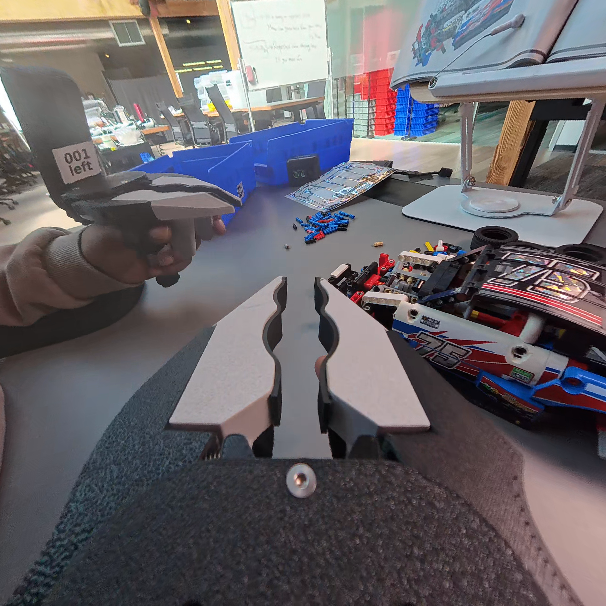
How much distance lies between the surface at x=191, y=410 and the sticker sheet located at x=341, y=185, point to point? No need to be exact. About 55 cm.
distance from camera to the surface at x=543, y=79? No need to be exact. About 25 cm.
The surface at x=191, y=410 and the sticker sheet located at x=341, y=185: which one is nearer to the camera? The surface at x=191, y=410.
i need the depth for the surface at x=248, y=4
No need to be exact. About 218 cm.
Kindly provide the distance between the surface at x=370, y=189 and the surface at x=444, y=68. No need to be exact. About 23 cm.
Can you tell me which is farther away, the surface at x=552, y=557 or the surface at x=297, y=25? The surface at x=297, y=25.
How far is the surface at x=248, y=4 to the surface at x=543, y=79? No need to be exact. About 311 cm.
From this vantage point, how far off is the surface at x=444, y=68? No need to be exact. About 32 cm.
